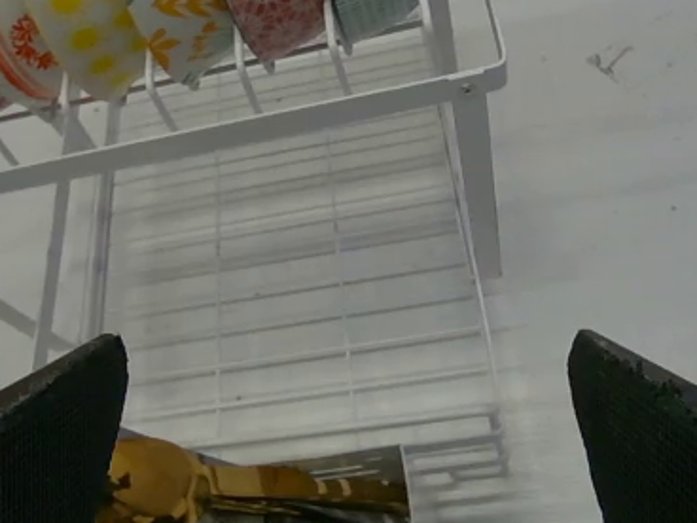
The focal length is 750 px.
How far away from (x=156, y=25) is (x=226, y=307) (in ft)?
0.992

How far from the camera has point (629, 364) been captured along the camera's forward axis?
0.121 meters

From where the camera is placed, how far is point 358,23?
28.0 centimetres

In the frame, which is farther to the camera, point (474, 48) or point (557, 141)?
point (474, 48)

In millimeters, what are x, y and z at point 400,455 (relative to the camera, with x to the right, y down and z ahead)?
(26, 95, 367)

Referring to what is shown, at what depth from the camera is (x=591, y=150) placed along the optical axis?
53.8 centimetres

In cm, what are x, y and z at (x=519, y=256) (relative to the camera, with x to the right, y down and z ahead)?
(11.8, -0.3, 51.4)

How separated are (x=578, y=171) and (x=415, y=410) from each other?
208 mm

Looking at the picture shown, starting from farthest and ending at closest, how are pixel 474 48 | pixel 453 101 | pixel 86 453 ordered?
pixel 474 48 → pixel 453 101 → pixel 86 453

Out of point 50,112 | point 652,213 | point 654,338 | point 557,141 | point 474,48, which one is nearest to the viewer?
point 50,112

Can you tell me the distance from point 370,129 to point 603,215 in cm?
19.0

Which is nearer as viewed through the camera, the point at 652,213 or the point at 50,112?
the point at 50,112

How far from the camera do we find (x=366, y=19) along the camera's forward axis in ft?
0.916

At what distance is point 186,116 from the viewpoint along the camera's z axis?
24.91 inches

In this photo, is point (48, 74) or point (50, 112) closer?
point (48, 74)

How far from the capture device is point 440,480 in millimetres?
459

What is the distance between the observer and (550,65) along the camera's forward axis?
0.579 m

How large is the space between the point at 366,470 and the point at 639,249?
0.816ft

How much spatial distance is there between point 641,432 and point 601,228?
0.421 m

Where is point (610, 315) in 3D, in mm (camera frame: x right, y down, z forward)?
(170, 35, 482)

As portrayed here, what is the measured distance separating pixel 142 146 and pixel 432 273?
0.886 feet

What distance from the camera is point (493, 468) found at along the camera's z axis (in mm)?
455

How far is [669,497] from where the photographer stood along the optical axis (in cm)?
10.3
